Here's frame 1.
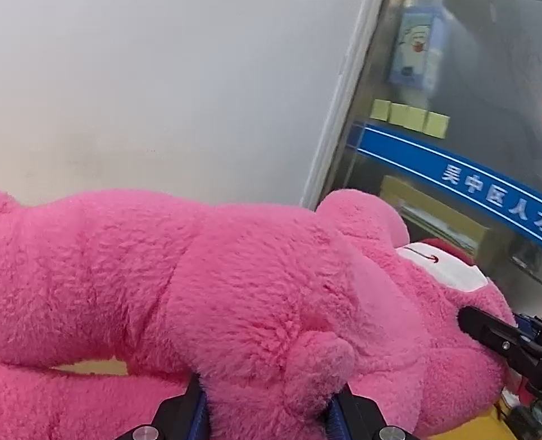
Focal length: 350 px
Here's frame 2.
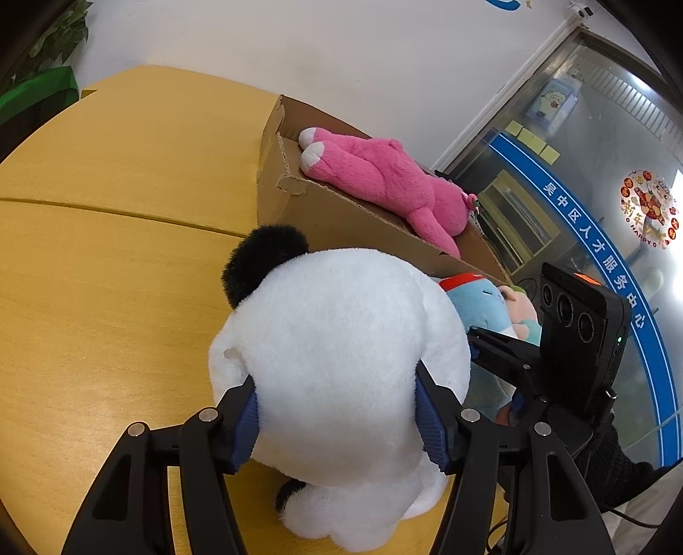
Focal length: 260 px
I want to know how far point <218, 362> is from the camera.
107 millimeters
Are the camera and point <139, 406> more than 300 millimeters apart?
no
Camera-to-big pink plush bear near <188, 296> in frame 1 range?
106 millimeters
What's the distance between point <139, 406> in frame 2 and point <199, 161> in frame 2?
290 millimeters
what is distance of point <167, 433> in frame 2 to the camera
66 millimeters
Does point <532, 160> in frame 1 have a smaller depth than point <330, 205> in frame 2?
no
